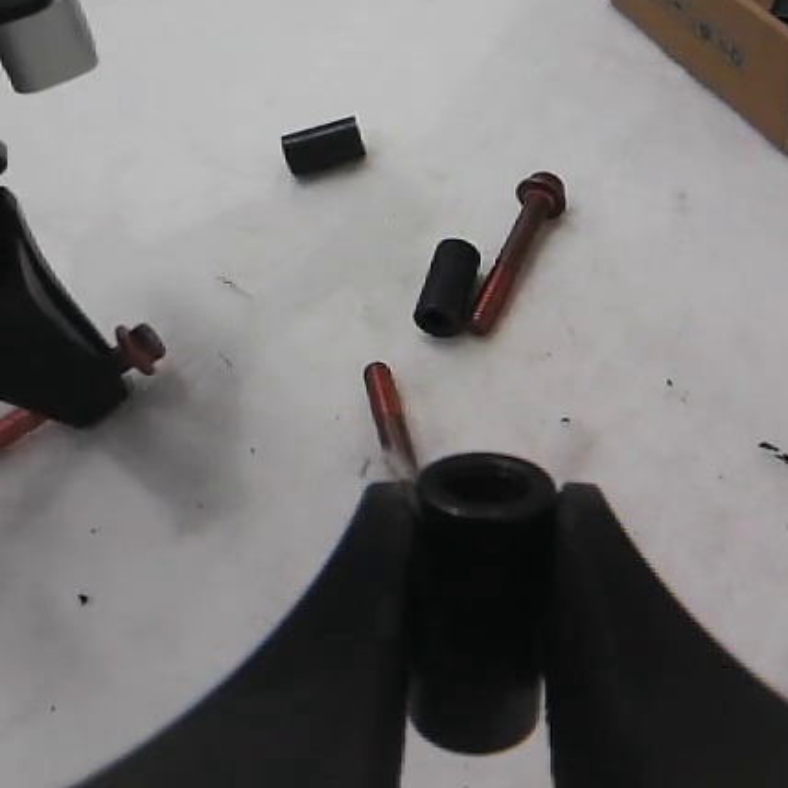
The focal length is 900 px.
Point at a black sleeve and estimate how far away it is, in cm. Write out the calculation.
Pixel: (483, 614)
Edge pixels: (471, 754), (489, 452)
Size in pixels = √((489 − 471)² + (754 − 452)²) = 303 px
Actual size ≈ 3.7 cm
Depth = focal length × actual size ÷ size in pixels = 900 × 3.7 ÷ 303 = 11.0 cm
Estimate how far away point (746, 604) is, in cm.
24.4
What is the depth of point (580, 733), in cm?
8.2
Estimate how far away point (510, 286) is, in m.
0.332
